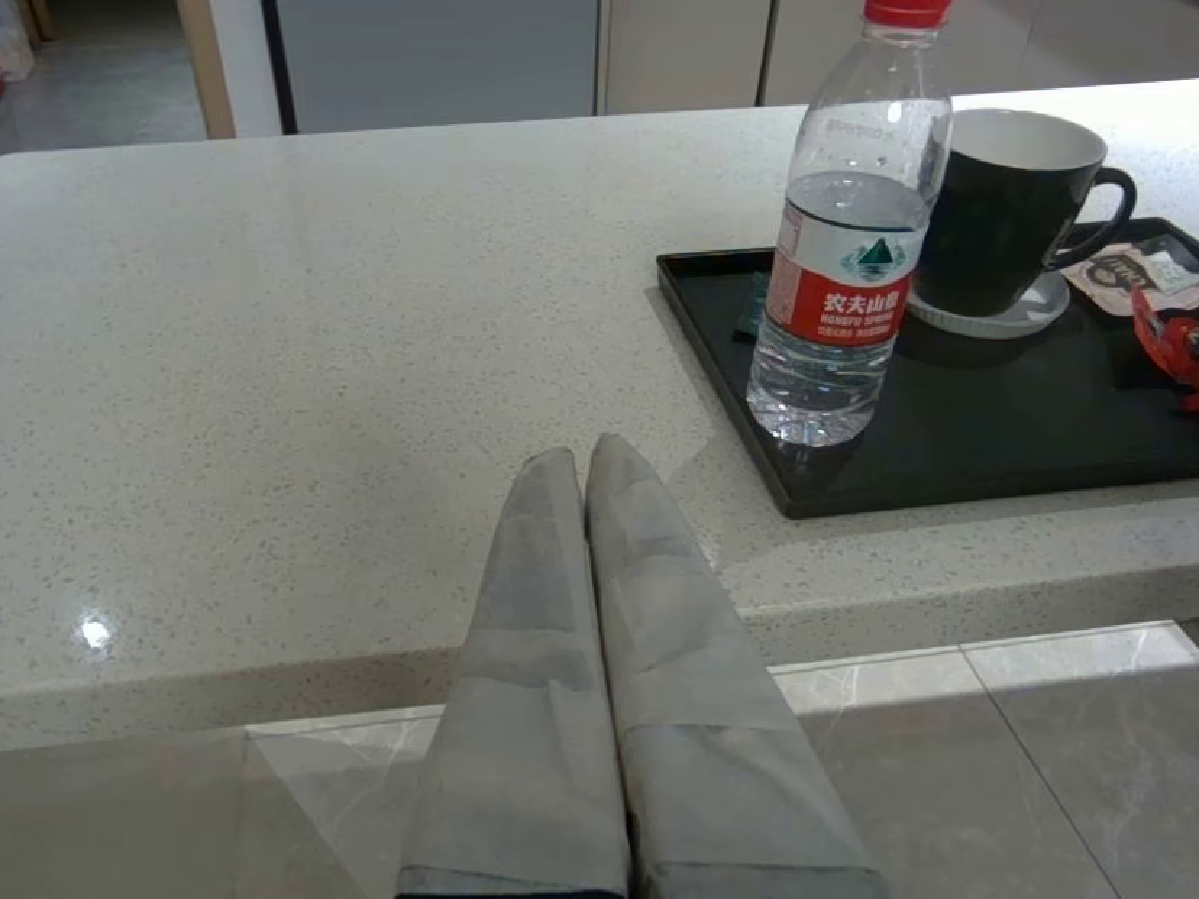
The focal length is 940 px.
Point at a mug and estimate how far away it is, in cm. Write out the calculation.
Location: (1024, 171)
Edge pixels: (1009, 305), (1054, 118)
Span in pixels = √((1054 - 1009)² + (305 - 118)²) = 192 px
Actual span ≈ 10.7 cm
Depth = focal length · actual span / span in pixels = 940 · 10.7 / 192 = 52.4 cm
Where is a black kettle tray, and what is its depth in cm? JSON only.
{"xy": [1037, 414], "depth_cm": 50.4}
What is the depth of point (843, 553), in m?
0.433
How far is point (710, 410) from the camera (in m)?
0.517
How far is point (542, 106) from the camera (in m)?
1.956
